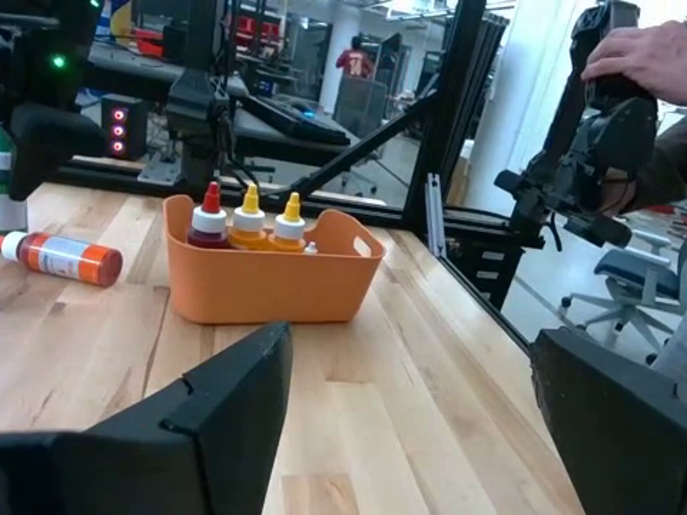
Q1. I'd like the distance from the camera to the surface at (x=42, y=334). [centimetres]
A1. 38.6 cm

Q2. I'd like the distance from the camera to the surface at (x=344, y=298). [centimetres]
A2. 46.4 cm

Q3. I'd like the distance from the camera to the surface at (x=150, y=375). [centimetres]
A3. 36.9 cm

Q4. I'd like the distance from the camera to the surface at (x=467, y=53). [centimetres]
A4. 69.2 cm

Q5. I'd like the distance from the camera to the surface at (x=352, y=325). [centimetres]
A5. 48.4 cm

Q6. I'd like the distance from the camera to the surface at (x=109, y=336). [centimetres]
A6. 40.0 cm

